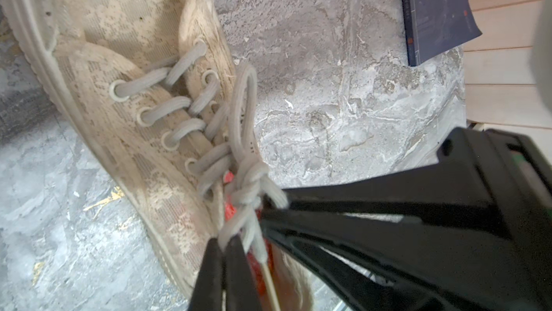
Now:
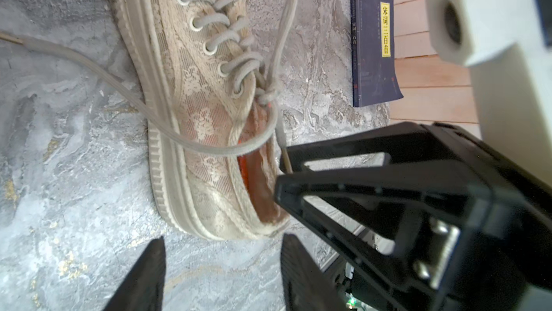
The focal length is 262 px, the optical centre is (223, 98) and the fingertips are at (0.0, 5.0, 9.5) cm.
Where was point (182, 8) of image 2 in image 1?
[122, 106]
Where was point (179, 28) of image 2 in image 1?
[125, 133]
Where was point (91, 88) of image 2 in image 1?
[62, 194]
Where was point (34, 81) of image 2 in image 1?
out of view
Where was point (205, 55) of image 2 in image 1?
[168, 153]
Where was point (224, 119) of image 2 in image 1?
[206, 224]
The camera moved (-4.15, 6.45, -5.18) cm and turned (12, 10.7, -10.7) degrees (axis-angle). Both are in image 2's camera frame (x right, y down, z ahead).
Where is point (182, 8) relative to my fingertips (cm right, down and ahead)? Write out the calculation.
In image 1: (122, 106)
Lens distortion: small
Corrected for the turn = (122, 106) rotated by (-12, -10.7, 10.7) degrees = (53, 139)
Parallax in y = 139 - 8 = 131 px
Pixels from centre = 139 - 98 = 41 px
Depth = (focal length * move down - pixels from centre * move ahead) / parallax = (262 * 6.45 - 41 * (-5.18)) / 131 = (1689.9 - (-212.38)) / 131 = 1902.28 / 131 = 14.5 cm
Right of the camera: about -2.3 cm
Down from the camera: about -4.6 cm
Offset = (right, down, depth) - fingertips = (-2.3, -4.6, 14.5) - (0.0, 5.0, 9.5) = (-2.3, -9.6, 5.0) cm
Between the fingers? no
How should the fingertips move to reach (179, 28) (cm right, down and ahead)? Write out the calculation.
In image 1: (125, 133)
Lens distortion: small
Corrected for the turn = (125, 133) rotated by (-12, -10.7, 10.7) degrees = (47, 171)
Parallax in y = 171 - 28 = 143 px
Pixels from centre = 171 - 98 = 73 px
Depth = (focal length * move down - pixels from centre * move ahead) / parallax = (262 * 6.45 - 73 * (-5.18)) / 143 = (1689.9 - (-378.14)) / 143 = 2068.04 / 143 = 14.5 cm
Right of the camera: about -2.4 cm
Down from the camera: about -3.6 cm
Offset = (right, down, depth) - fingertips = (-2.4, -3.6, 14.5) - (0.0, 5.0, 9.5) = (-2.4, -8.6, 5.0) cm
Between the fingers? no
